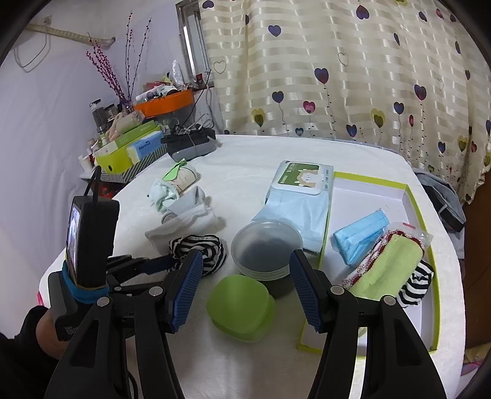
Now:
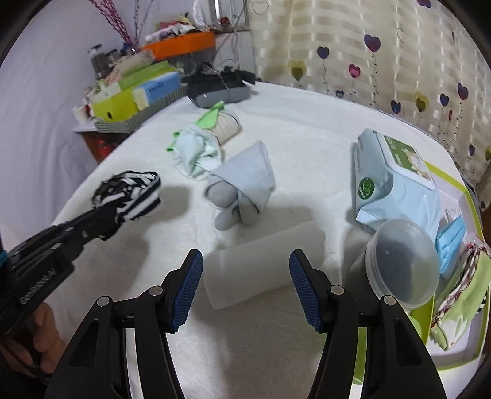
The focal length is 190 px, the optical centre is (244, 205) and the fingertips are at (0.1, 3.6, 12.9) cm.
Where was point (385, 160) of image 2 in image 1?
[273, 183]
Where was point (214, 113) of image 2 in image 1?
[176, 168]
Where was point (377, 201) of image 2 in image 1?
[261, 212]
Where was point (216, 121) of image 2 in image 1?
[177, 174]
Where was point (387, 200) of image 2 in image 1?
[265, 210]
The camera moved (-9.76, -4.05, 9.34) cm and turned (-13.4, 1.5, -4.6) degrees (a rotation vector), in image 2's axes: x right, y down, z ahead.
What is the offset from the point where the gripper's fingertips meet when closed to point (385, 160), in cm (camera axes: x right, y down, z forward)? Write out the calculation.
Match in image 1: (273, 183)
Lens distortion: too large to triangulate
Depth by eye ≈ 13.8 cm
Right of the camera ≈ 13.3 cm
Down from the camera ≈ -4.3 cm
Offset = (right, down, depth) - fingertips = (13.3, -4.3, 13.8) - (0.1, 3.6, 12.9) = (13.2, -7.9, 0.9) cm
Would the fingertips close on that exact spot? no
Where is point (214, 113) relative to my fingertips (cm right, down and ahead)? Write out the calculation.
Match in image 1: (176, 168)
Lens distortion: too large to triangulate
Depth by eye ≈ 24.4 cm
Right of the camera ≈ -4.3 cm
Down from the camera ≈ -13.1 cm
Offset = (right, down, depth) - fingertips = (-4.3, -13.1, 24.4) - (0.1, 3.6, 12.9) = (-4.4, -16.7, 11.5) cm
Would the fingertips close on that exact spot? no
